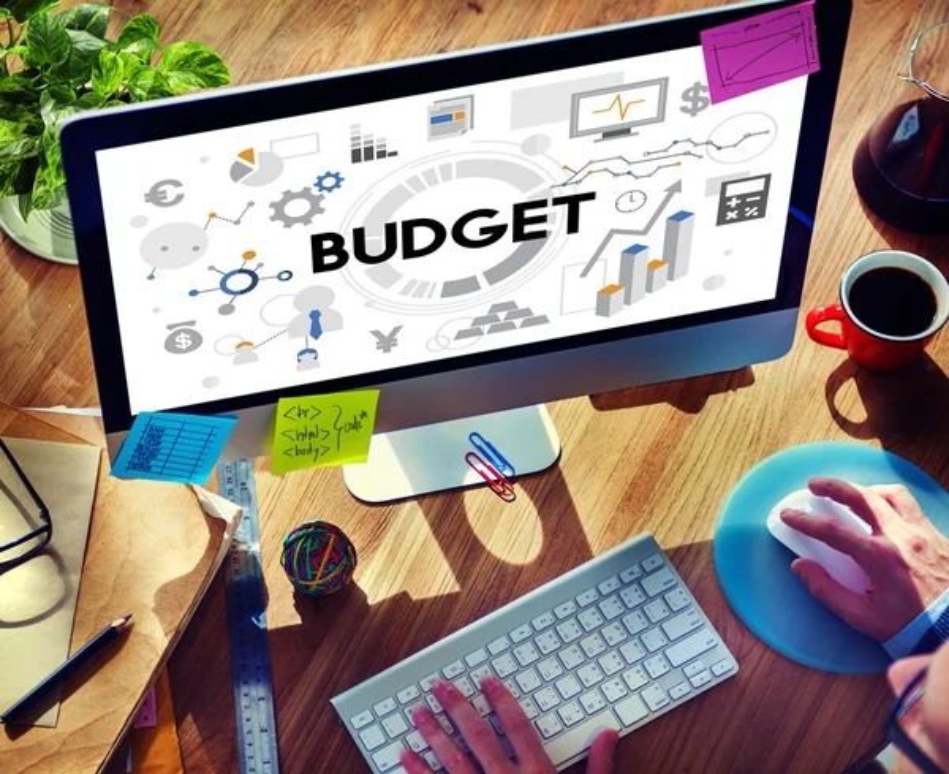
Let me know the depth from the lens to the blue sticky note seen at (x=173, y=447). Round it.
approx. 131 centimeters
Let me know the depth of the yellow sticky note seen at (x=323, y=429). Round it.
approx. 134 centimeters
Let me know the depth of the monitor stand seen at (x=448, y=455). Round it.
approx. 150 centimeters
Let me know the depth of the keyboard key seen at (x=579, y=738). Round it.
approx. 138 centimeters
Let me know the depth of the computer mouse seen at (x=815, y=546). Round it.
approx. 145 centimeters
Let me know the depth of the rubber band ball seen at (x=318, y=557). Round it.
approx. 141 centimeters
